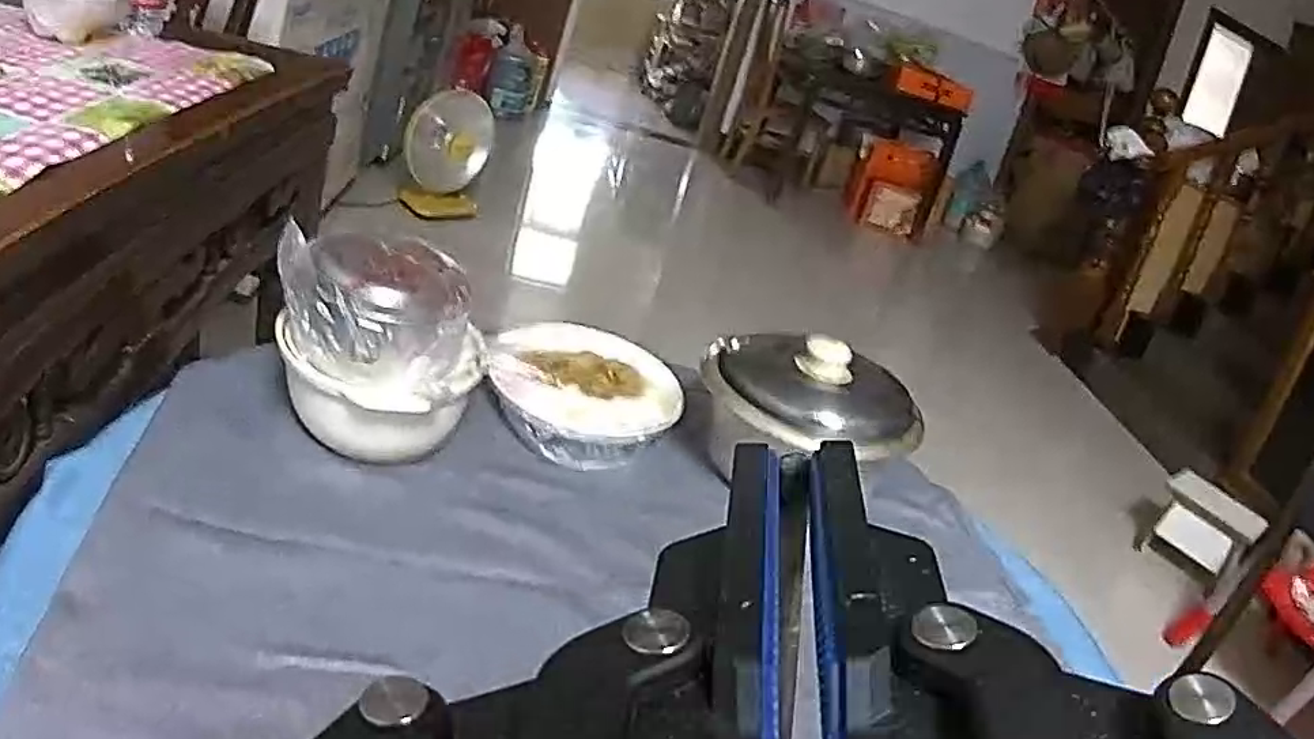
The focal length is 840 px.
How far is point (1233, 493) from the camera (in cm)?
220.9
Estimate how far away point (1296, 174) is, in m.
3.304
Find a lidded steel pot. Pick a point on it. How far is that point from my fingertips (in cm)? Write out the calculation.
Where the fingertips would meet: pixel (777, 469), depth ≈ 13.1 cm
Lidded steel pot: pixel (814, 395), depth ≈ 74.1 cm
Ahead = object depth − fingertip depth = 74.1 − 13.1 = 61.0 cm
Right of the fingertips ≈ 3.2 cm
Down from the fingertips ≈ 9.4 cm
Total distance = √(ahead² + right² + down²) = √(61.0² + 3.2² + 9.4²) = 61.8 cm
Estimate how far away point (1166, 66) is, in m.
5.303
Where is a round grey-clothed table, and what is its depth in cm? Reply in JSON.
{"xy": [263, 623], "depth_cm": 41.5}
